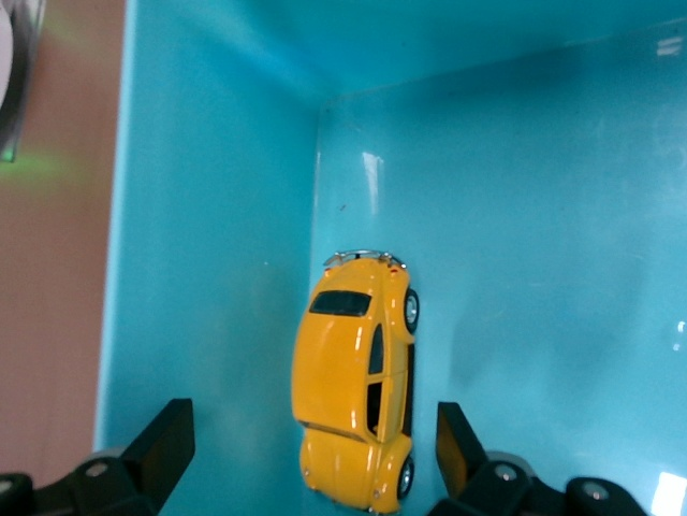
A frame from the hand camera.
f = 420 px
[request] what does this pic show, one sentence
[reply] A gripper's black fingers are open near a yellow toy car inside a turquoise bin.
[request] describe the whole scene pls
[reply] A yellow toy Beetle-style car is in a glossy turquoise bin, close to one of the bin's walls. Two black gripper fingers come in from the bottom of the view, one on each side of the car. Outside the bin on the left there's a brownish-pink surface and part of a dark and clear object at the top corner.
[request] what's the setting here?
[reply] inside a light blue plastic bin
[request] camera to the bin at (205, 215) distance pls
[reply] About 15.7cm
